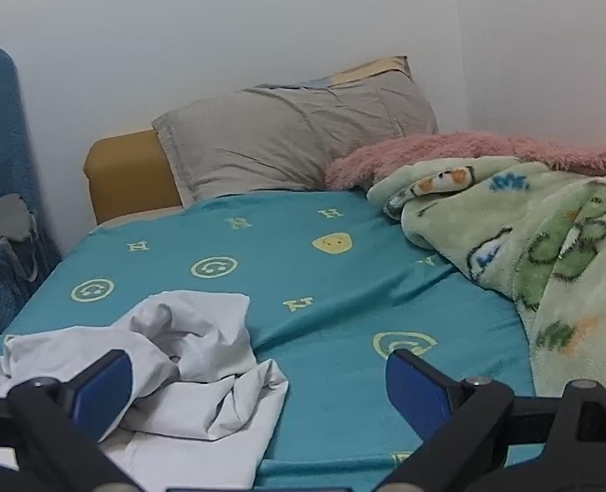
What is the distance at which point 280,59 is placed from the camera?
49.94 inches

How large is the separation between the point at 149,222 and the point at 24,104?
2.076 ft

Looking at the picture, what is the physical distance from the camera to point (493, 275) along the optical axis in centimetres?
59.7

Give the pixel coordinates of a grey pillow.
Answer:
(290, 143)

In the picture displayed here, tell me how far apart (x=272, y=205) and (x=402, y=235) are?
310mm

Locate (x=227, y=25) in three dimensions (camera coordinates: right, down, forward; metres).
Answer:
(-0.196, -0.604, 1.221)

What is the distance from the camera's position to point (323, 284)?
0.68 m

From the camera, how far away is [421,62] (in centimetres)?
132.6

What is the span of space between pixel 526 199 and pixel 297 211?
1.578ft

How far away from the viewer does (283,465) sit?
349mm

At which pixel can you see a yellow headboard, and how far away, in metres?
(128,173), 1.168 metres

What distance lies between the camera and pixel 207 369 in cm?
43.7

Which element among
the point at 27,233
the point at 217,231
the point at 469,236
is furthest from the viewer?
the point at 27,233

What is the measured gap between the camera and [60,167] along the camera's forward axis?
1.29m

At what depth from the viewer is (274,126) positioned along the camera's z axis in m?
1.12

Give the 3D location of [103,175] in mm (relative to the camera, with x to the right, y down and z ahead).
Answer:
(-513, -182, 1171)

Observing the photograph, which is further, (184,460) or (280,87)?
(280,87)

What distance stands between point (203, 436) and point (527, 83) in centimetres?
106.5

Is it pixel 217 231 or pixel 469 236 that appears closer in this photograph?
pixel 469 236
